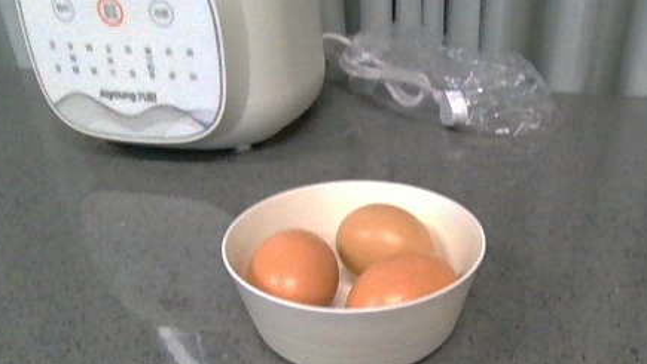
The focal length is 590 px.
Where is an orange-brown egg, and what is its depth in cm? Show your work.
Location: (378, 231)
Opposite edges: (336, 246), (422, 223)
Apparent span = sqrt((422 - 336)**2 + (246 - 223)**2) = 89 px
Actual span ~ 4.5 cm
Distance = focal length * actual span / apparent span = 590 * 4.5 / 89 = 29.8 cm
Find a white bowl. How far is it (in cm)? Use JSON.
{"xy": [335, 339], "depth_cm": 23.7}
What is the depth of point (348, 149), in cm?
51.0
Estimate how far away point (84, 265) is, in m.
0.342
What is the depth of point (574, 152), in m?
0.516
